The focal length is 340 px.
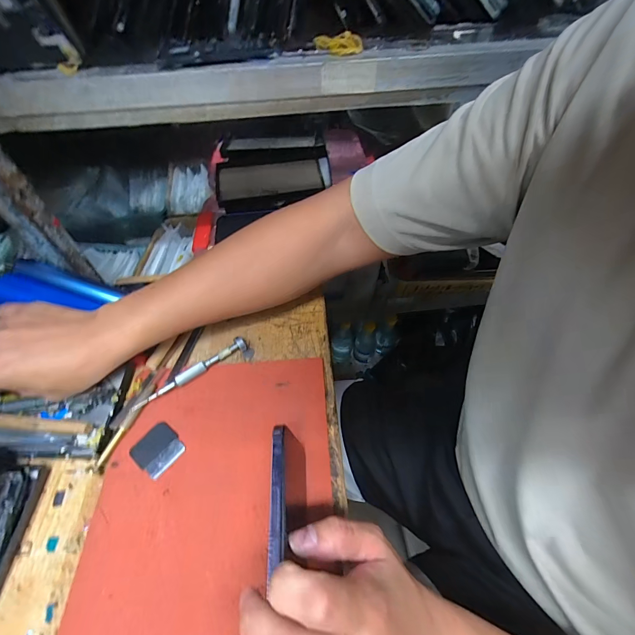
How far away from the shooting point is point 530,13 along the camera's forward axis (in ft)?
1.022

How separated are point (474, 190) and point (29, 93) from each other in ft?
1.229

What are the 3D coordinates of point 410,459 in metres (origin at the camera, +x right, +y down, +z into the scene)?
(0.129, 0.197, 0.465)

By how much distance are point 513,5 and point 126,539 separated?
57.3 cm

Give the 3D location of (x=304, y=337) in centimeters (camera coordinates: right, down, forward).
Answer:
(-1.6, 2.3, 39.2)

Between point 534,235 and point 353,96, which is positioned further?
point 353,96

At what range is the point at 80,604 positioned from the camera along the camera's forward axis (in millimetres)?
252

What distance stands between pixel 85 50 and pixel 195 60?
11.4 centimetres

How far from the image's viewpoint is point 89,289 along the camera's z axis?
383 mm

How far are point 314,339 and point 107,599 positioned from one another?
0.911 ft

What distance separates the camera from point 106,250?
643 millimetres

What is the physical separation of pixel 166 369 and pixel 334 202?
251 mm

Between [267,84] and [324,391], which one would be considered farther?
[324,391]

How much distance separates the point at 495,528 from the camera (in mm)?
322

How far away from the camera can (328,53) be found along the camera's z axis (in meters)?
0.287

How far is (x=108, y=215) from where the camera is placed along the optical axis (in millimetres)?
688

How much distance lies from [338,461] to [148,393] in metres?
0.201

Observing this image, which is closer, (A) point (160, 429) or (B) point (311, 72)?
(B) point (311, 72)

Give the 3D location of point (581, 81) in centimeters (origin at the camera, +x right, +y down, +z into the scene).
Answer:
(15.1, -13.5, 19.2)

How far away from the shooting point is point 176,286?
317 mm

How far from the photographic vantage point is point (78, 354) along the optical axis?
0.980ft
